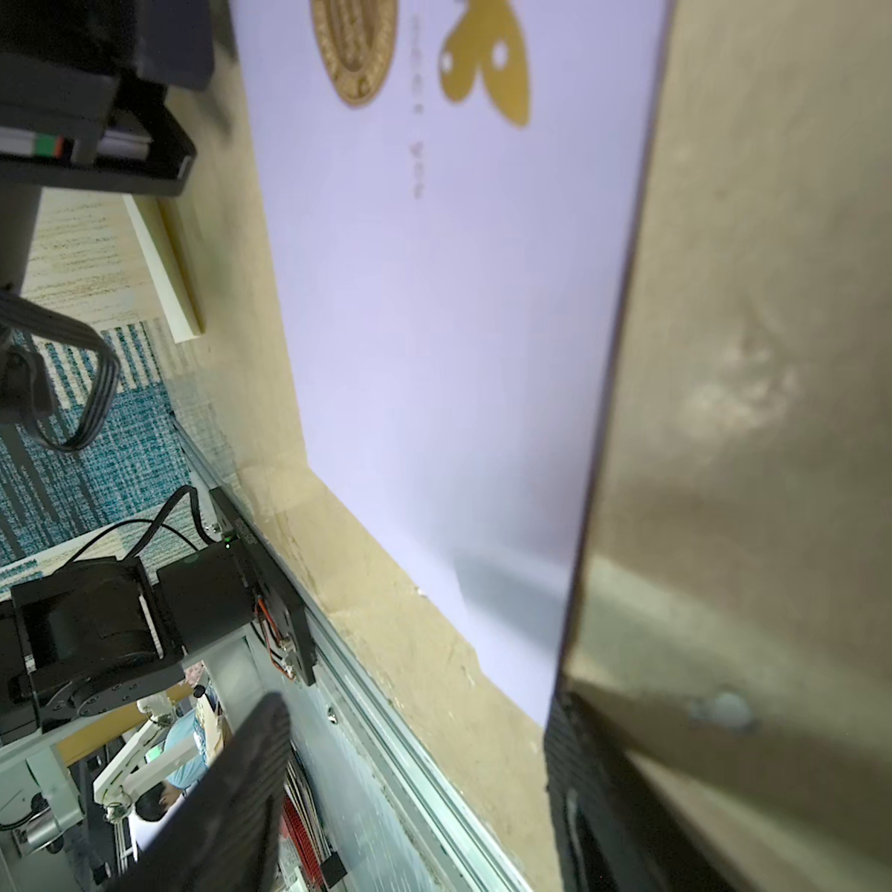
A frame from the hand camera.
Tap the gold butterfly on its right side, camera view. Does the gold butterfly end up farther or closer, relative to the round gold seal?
closer

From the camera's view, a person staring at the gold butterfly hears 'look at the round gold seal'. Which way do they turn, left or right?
left

